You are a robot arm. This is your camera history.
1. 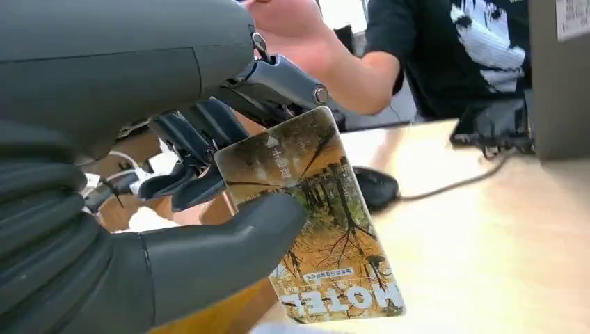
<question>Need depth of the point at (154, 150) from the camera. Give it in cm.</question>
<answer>81.9 centimetres</answer>
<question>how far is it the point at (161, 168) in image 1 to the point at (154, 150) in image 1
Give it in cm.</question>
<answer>41.7 centimetres</answer>
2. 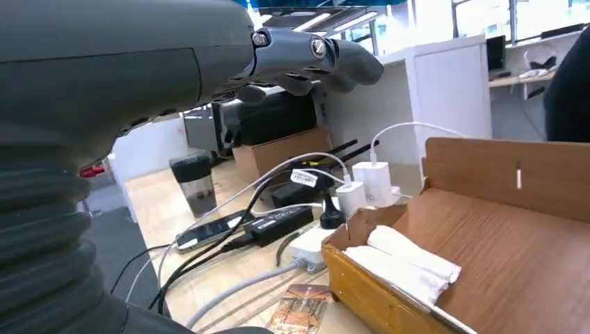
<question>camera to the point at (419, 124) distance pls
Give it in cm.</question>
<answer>44.7 centimetres</answer>
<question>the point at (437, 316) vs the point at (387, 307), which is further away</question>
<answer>the point at (387, 307)</answer>
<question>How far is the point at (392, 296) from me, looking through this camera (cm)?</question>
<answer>21.7 centimetres</answer>
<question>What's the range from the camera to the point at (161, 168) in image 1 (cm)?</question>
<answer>45.3 centimetres</answer>
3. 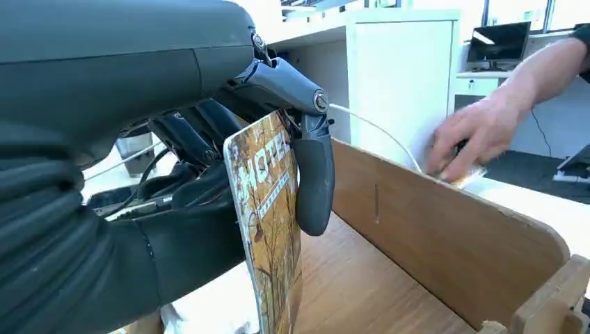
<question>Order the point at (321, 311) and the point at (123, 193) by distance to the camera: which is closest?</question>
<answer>the point at (321, 311)</answer>
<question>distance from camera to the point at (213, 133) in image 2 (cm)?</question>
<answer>108.2 centimetres</answer>
